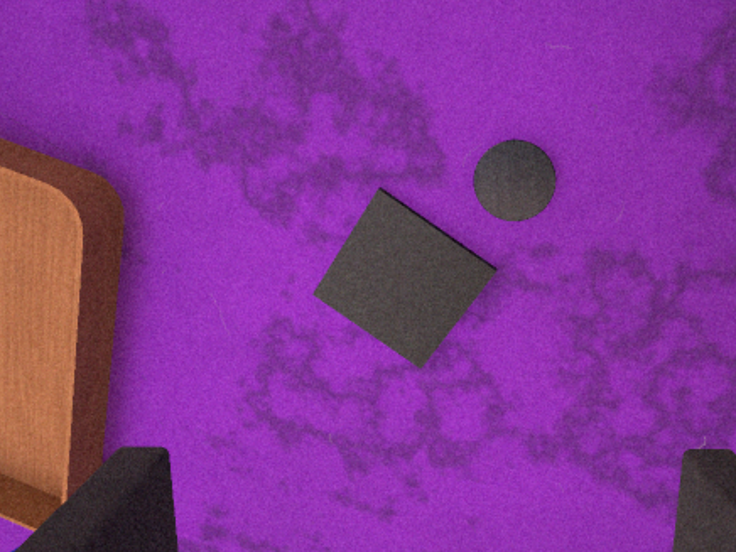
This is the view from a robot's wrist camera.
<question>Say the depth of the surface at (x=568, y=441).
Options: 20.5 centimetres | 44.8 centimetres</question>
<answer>20.5 centimetres</answer>
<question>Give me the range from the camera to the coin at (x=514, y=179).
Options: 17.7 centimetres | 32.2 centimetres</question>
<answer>17.7 centimetres</answer>
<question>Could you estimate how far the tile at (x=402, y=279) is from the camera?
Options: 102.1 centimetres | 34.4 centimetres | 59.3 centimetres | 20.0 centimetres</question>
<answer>20.0 centimetres</answer>
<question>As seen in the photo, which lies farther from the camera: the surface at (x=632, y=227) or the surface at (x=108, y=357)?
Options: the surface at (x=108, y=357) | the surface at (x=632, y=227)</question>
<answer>the surface at (x=108, y=357)</answer>
